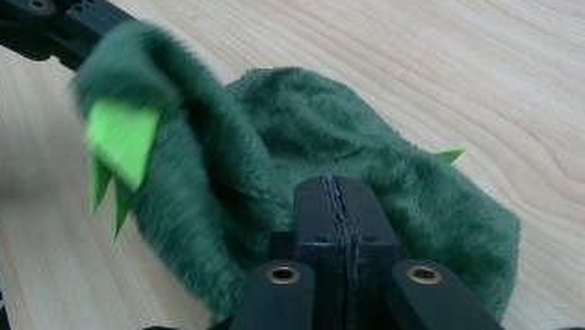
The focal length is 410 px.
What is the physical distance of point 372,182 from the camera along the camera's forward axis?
132mm

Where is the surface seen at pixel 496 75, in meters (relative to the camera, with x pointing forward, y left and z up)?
(0.235, -0.119, 0.052)

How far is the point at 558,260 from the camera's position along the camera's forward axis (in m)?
0.163

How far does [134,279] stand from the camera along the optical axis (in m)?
0.199

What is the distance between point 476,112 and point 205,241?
0.590 feet

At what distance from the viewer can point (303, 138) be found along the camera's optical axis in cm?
16.3

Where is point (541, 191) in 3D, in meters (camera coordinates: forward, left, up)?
(0.184, -0.115, -0.012)

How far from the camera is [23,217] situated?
241mm

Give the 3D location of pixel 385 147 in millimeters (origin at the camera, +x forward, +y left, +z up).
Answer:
(135, -31, 6)

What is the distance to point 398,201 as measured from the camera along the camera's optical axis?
12.7 centimetres

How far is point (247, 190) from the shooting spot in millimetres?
109

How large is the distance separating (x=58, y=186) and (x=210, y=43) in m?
0.150

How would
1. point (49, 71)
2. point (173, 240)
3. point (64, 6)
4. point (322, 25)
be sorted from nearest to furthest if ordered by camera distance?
point (173, 240)
point (64, 6)
point (322, 25)
point (49, 71)

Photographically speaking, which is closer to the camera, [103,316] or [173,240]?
[173,240]

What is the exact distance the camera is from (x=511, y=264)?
0.363 feet

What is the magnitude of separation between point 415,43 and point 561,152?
115 mm

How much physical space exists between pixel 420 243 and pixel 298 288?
0.067 meters

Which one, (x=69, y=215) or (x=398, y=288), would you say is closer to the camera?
(x=398, y=288)

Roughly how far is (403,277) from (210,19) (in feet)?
1.037

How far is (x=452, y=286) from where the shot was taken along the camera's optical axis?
65 millimetres

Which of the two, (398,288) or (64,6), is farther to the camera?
(64,6)

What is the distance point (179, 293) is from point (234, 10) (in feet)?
0.791

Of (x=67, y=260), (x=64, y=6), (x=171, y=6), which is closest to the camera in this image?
(x=64, y=6)
